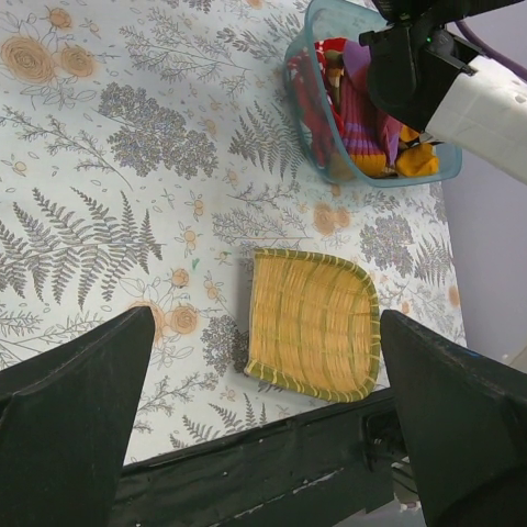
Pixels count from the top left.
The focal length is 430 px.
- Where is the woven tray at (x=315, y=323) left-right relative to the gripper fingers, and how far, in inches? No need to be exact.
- right: 2 in
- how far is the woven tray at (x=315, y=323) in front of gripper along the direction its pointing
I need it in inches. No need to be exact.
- ~8 in
